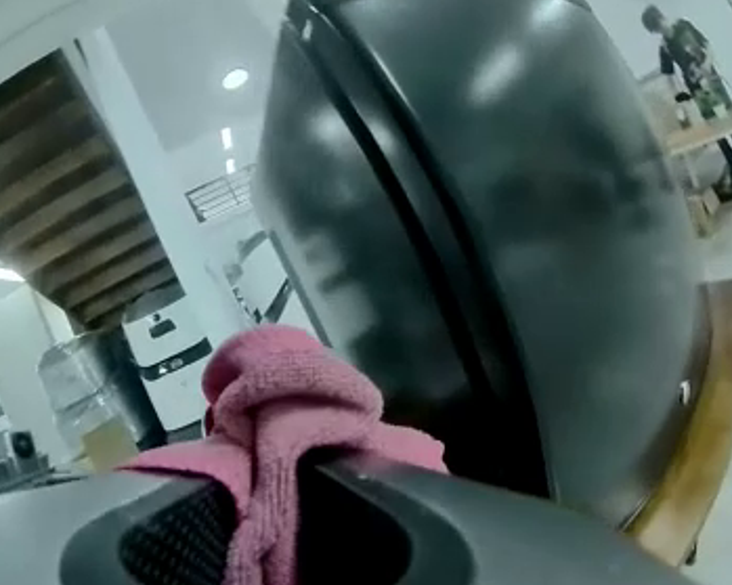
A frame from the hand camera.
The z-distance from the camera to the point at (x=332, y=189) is 0.245 m.
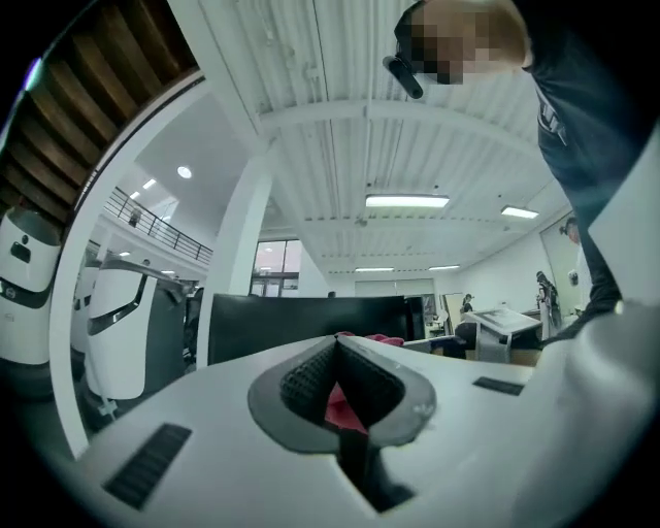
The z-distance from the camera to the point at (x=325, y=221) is 2.980 m.
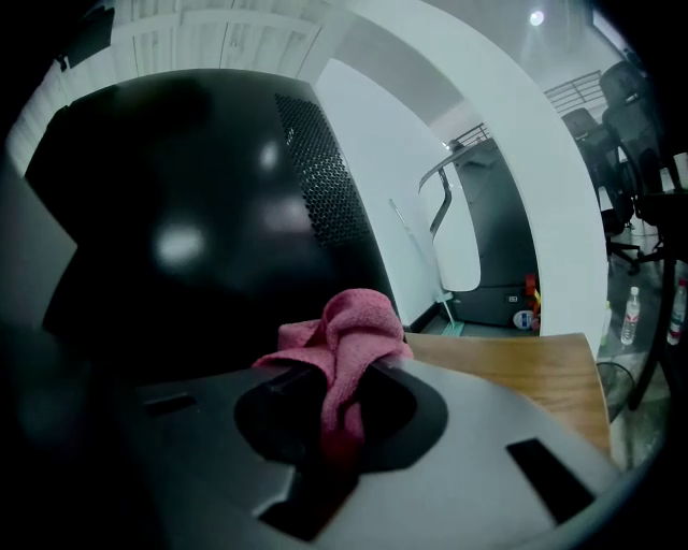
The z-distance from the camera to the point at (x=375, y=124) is 1.381 m.
